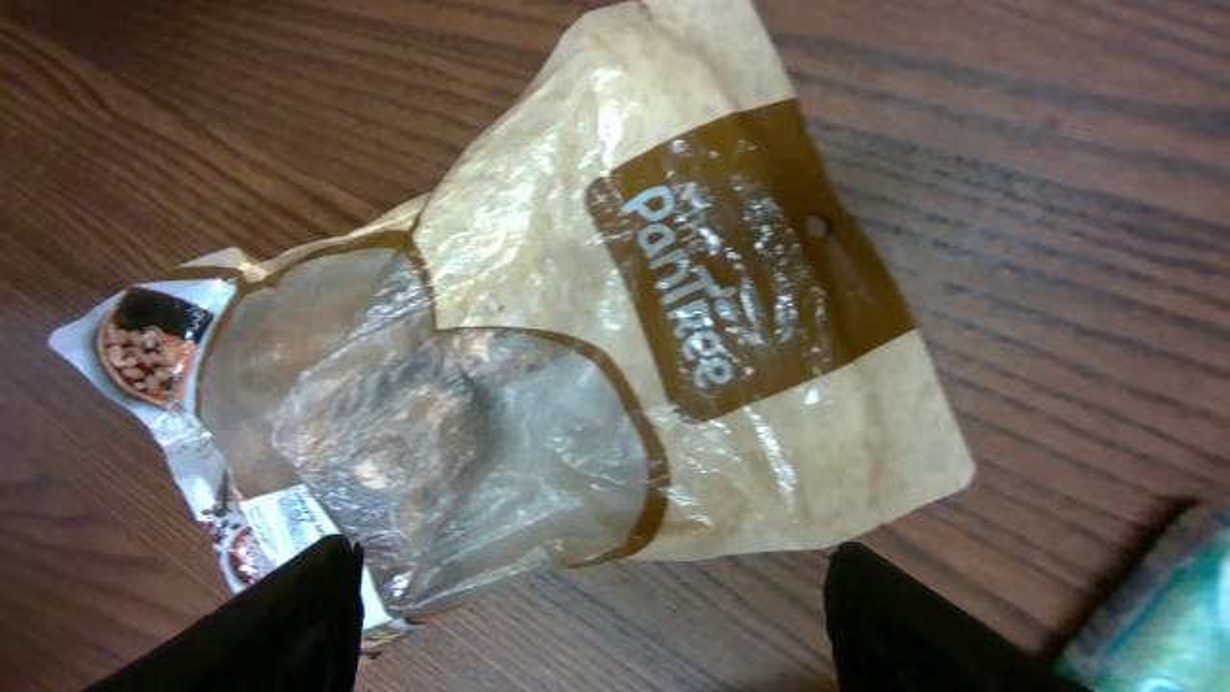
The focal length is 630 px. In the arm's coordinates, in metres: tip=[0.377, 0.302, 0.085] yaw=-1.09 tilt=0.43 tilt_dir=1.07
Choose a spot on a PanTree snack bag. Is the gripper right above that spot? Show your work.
PanTree snack bag: pixel (587, 371)
Where the gripper would land: (677, 456)
Error right in the image ≈ -0.024 m
Error up in the image ≈ 0.021 m
Image right, in the arm's axes = (cos(yaw), sin(yaw)) = (cos(-1.09), sin(-1.09)) = (0.462, -0.887)
Image up, in the arm's axes = (-sin(yaw), cos(yaw)) = (0.887, 0.462)
Move = error right × image right + error up × image up = -0.024 × (0.462, -0.887) + 0.021 × (0.887, 0.462) = (0.008, 0.031) m
Target = tip + move = (0.377, 0.302) + (0.008, 0.031) = (0.385, 0.333) m
Length of the move = √(0.008² + 0.031²) = 0.032 m
Lined up (within 0.02 m)? 0.032 ≥ 0.02, so no
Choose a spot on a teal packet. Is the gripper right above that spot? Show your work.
Teal packet: pixel (1150, 646)
Where the gripper would land: (677, 456)
Error right in the image ≈ 0.105 m
Error up in the image ≈ -0.034 m
Image right, in the arm's axes = (cos(yaw), sin(yaw)) = (cos(-1.09), sin(-1.09)) = (0.462, -0.887)
Image up, in the arm's axes = (-sin(yaw), cos(yaw)) = (0.887, 0.462)
Move = error right × image right + error up × image up = 0.105 × (0.462, -0.887) + (-0.034) × (0.887, 0.462) = (0.018, -0.109) m
Target = tip + move = (0.377, 0.302) + (0.018, -0.109) = (0.395, 0.193) m
Length of the move = √(0.018² + (-0.109)²) = 0.110 m
Lined up (within 0.02 m)? 0.110 ≥ 0.02, so no
